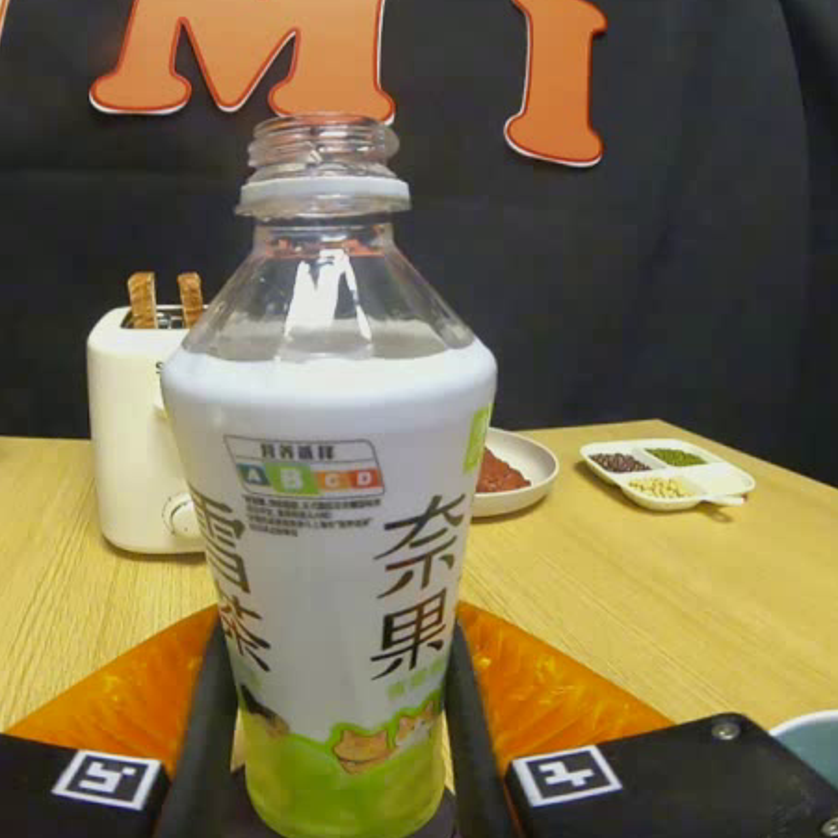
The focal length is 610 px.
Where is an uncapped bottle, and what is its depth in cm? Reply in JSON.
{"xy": [335, 552], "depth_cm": 8.8}
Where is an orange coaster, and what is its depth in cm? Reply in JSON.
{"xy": [556, 692], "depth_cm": 9.2}
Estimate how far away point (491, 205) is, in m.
0.670
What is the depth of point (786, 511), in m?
0.394
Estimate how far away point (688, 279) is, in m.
0.782
